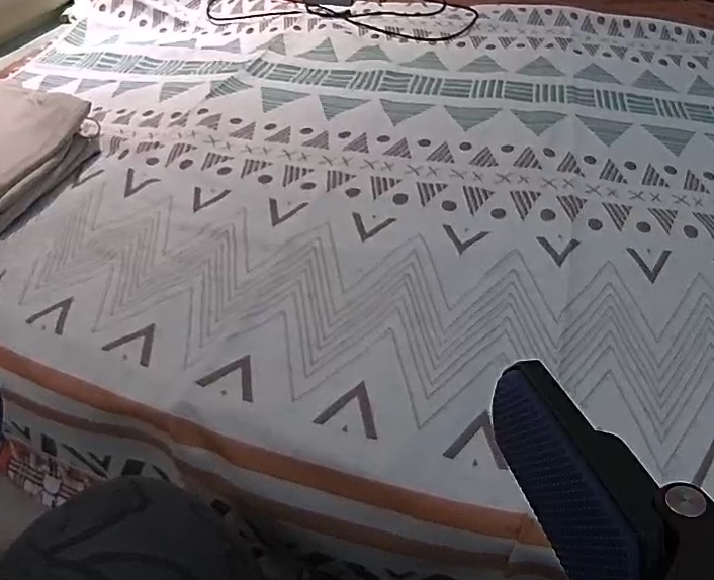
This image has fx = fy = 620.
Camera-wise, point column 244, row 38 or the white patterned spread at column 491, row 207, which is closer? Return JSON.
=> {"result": "white patterned spread at column 491, row 207"}
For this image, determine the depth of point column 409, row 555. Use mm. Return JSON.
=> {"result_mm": 353}
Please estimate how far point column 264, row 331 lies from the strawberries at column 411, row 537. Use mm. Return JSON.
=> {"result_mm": null}
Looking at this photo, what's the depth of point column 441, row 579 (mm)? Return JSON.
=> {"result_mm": 363}
